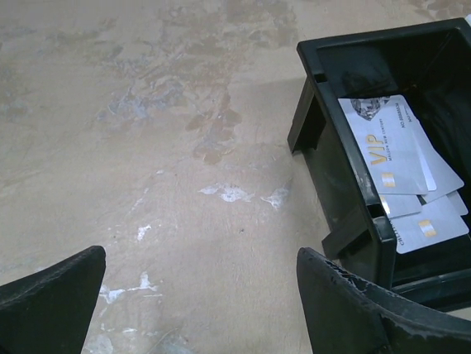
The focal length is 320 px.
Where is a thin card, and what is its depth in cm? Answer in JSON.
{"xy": [438, 223], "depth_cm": 21.2}
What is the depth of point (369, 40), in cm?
21.1
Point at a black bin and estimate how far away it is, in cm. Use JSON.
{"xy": [426, 64], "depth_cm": 23.8}
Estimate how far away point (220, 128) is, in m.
0.276
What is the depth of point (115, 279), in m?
0.225
